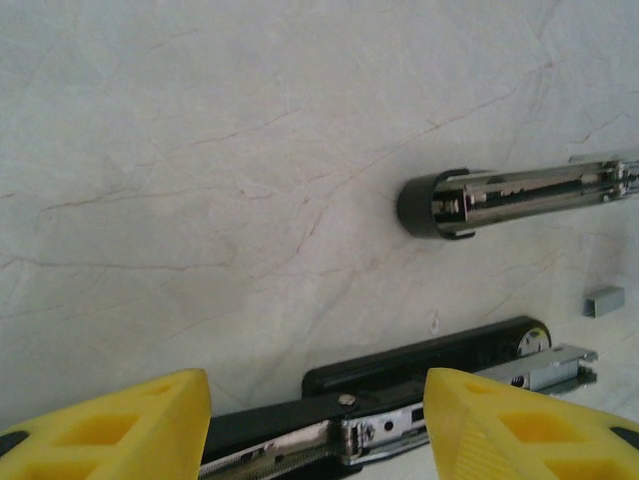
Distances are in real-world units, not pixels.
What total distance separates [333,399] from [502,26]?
19.6cm

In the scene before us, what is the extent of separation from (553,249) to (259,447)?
20.0 centimetres

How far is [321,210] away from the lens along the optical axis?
153 millimetres

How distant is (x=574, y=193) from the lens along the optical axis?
0.191m

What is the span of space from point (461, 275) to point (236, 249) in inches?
4.52

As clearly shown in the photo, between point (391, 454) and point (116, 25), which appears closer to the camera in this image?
point (116, 25)

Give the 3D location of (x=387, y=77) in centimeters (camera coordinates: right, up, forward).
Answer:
(3.1, 6.9, 16.5)

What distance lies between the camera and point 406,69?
0.556 feet

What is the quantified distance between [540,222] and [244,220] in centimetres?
17.4

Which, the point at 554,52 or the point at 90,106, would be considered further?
the point at 554,52

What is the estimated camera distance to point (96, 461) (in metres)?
0.056

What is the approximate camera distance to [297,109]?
146 millimetres

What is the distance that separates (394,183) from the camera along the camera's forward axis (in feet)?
0.556

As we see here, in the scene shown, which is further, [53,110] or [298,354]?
[298,354]

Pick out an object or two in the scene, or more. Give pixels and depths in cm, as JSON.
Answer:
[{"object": "small strip", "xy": [602, 301], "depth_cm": 25.5}]

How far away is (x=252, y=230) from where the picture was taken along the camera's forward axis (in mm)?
140

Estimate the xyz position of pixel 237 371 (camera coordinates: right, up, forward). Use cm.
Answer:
(-2.7, -4.7, 14.0)

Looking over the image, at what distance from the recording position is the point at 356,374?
0.506ft
